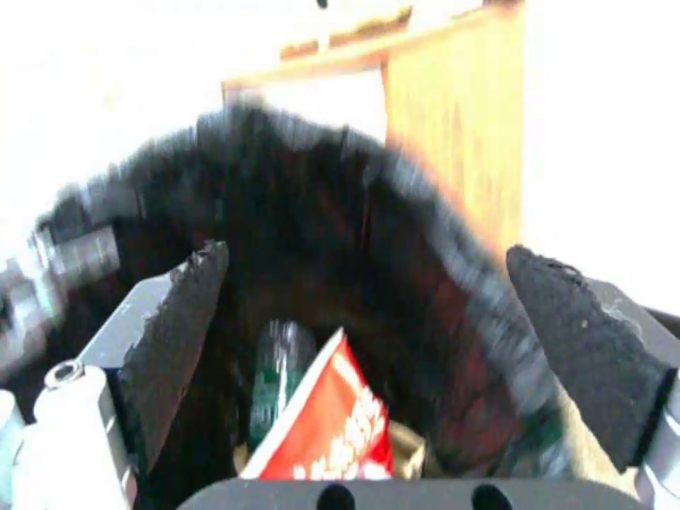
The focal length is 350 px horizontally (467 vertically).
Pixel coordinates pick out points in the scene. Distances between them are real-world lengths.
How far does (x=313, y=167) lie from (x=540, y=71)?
54.6cm

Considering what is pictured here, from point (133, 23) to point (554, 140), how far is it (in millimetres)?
694

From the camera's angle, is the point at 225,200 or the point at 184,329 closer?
the point at 184,329

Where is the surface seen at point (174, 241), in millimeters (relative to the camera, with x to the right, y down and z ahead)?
(-112, -7, 230)

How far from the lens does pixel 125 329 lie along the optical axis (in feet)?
0.257

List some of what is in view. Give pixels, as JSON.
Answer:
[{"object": "red-and-white wrapper", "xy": [333, 425]}, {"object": "green-labelled bottle", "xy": [280, 376]}]

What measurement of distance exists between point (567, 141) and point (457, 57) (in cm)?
30.3

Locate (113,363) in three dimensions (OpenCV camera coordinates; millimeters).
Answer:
(-47, 17, 70)

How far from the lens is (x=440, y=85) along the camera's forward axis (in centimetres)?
40.2

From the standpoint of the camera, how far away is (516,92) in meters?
0.527

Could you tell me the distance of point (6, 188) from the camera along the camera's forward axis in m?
0.461

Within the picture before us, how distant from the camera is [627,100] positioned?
1.670 ft

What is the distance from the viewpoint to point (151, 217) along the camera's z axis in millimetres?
217

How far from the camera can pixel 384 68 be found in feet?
1.117

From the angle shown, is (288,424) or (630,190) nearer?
(288,424)

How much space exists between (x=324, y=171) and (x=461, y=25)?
0.299 m

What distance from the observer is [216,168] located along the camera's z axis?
220 millimetres

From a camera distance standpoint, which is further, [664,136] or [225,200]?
[664,136]
